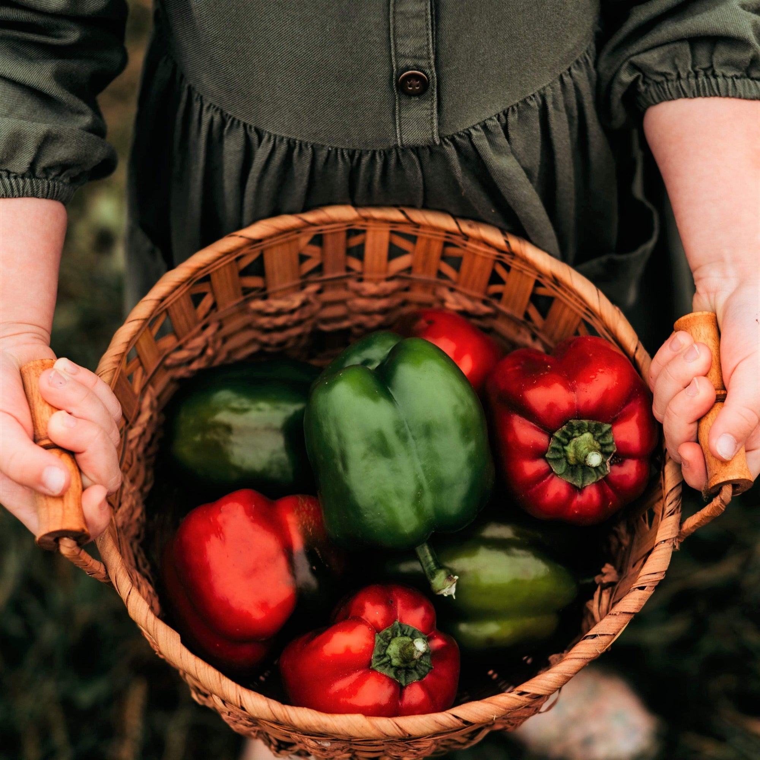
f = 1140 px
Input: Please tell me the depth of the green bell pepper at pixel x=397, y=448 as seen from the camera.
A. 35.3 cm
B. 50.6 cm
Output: B
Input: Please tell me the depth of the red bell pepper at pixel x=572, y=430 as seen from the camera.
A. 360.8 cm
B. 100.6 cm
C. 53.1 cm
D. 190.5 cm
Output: C
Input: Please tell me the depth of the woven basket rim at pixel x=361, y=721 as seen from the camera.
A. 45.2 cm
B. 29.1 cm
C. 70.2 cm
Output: A
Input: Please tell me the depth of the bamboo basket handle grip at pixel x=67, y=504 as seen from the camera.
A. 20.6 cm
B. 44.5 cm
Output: B
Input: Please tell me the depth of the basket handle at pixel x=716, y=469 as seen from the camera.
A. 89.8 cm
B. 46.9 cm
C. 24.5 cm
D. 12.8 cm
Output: B
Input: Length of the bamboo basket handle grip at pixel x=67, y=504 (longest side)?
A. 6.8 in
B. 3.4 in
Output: B
